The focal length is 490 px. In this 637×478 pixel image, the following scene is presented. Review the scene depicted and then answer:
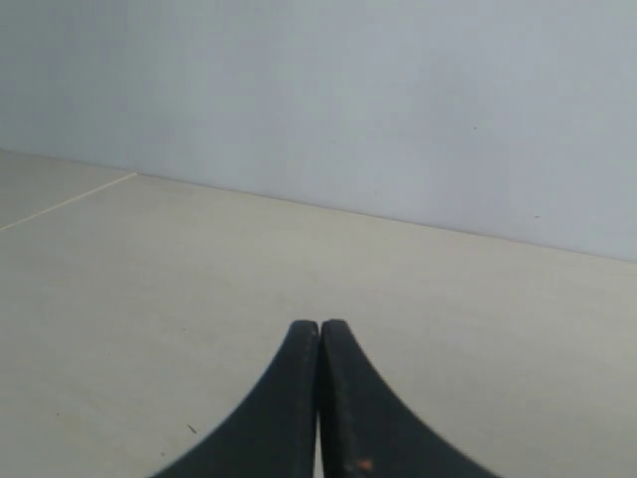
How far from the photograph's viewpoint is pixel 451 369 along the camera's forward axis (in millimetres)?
508

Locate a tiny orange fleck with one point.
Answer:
[365,464]

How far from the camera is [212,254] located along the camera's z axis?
2.483ft

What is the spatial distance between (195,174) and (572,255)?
71.2cm

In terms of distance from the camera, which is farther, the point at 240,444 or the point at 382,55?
the point at 382,55

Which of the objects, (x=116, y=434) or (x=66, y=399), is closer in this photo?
(x=116, y=434)

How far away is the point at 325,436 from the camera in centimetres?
9.9

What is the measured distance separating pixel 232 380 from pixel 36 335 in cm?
27.1

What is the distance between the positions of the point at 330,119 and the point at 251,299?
1.088 feet

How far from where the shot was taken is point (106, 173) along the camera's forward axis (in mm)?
1122

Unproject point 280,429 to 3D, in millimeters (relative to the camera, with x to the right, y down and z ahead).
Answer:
(-5, 31, 72)

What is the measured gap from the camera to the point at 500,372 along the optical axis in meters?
0.499

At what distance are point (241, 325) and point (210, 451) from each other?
0.545 meters

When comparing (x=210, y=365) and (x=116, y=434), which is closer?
(x=116, y=434)

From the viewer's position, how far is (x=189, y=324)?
60.5 centimetres

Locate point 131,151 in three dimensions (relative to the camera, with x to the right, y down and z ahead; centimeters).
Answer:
(-41.0, -15.0, 109.4)

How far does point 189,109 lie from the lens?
0.949 meters

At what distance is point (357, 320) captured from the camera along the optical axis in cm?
59.0
